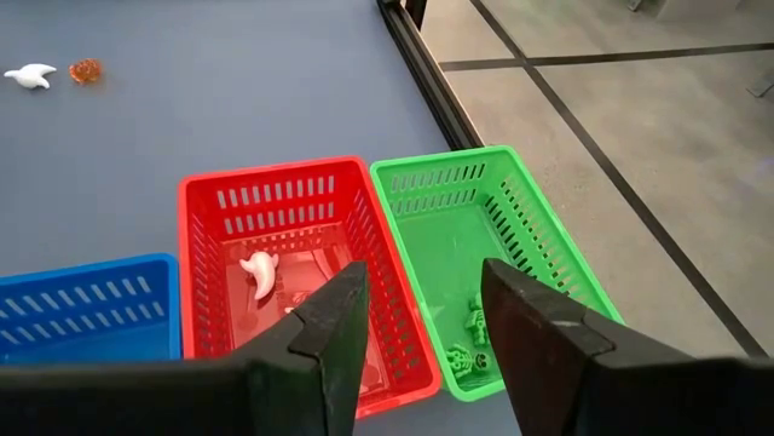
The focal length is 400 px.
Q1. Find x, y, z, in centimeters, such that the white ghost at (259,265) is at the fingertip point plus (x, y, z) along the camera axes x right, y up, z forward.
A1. (-9.1, -1.2, 14.4)

